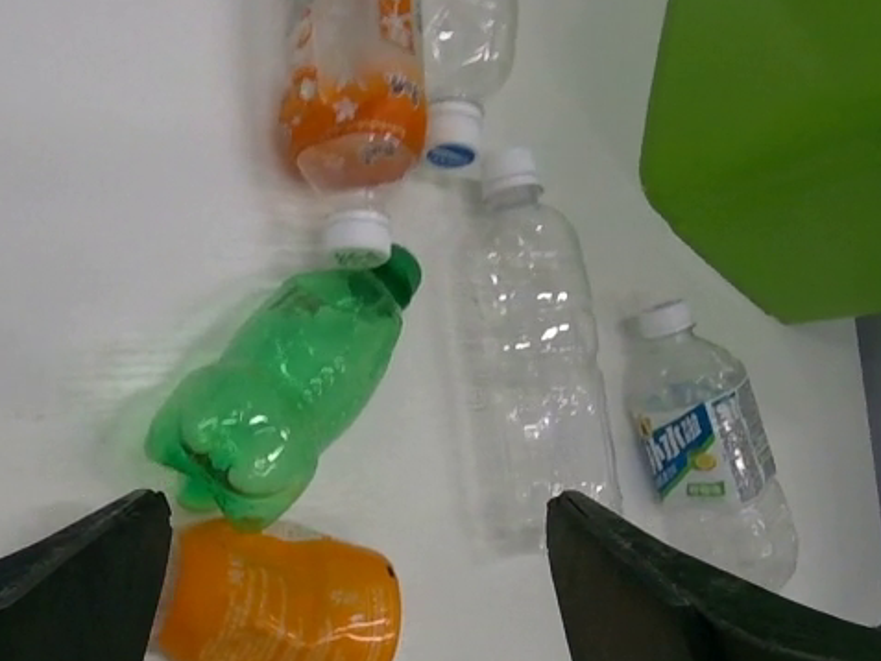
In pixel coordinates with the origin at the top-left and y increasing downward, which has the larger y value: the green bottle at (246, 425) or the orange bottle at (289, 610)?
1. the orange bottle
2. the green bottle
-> 1.
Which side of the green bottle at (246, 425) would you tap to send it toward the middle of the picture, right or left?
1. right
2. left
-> 2.
